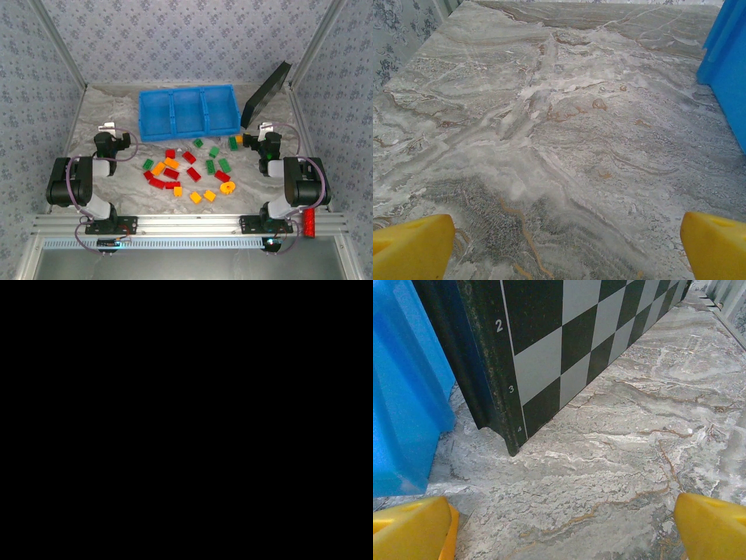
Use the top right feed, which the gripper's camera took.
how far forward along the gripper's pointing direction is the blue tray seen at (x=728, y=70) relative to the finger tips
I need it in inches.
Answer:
5.1 inches along the approach axis.
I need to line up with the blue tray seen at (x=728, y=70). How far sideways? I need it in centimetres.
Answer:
Maybe 13.6 centimetres right.
